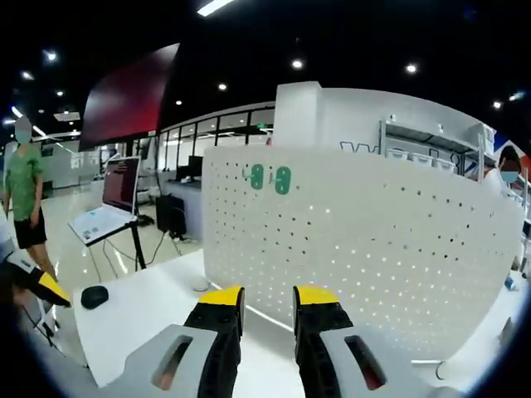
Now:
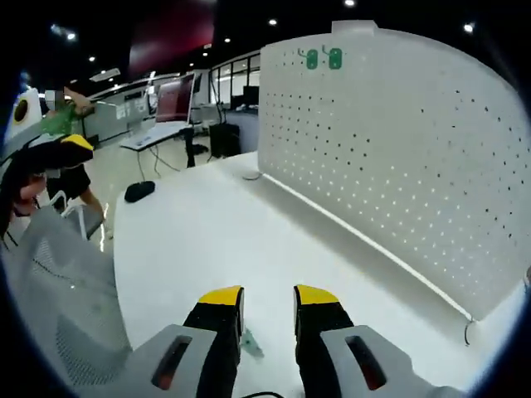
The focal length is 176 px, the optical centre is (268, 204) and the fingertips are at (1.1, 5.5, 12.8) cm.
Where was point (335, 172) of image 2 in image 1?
[285, 283]
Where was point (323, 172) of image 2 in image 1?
[273, 283]
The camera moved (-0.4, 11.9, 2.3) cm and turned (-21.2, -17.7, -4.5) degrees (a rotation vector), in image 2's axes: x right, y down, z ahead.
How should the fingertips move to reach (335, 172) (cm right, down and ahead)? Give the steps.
In image 1: (285, 283)
Lens distortion: too large to triangulate
Depth ≈ 31.0 cm
Right of the camera ≈ 12.6 cm
Down from the camera ≈ -6.2 cm
Offset = (right, down, depth) − fingertips = (12.6, -6.2, 31.0) − (1.1, 5.5, 12.8) = (11.5, -11.7, 18.2) cm
Between the fingers? no
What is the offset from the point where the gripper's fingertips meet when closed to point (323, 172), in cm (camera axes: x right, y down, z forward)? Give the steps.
In image 1: (273, 283)
Lens distortion: too large to triangulate
Depth ≈ 33.1 cm
Right of the camera ≈ 11.0 cm
Down from the camera ≈ -6.5 cm
Offset = (right, down, depth) − fingertips = (11.0, -6.5, 33.1) − (1.1, 5.5, 12.8) = (9.9, -12.0, 20.3) cm
Between the fingers? no
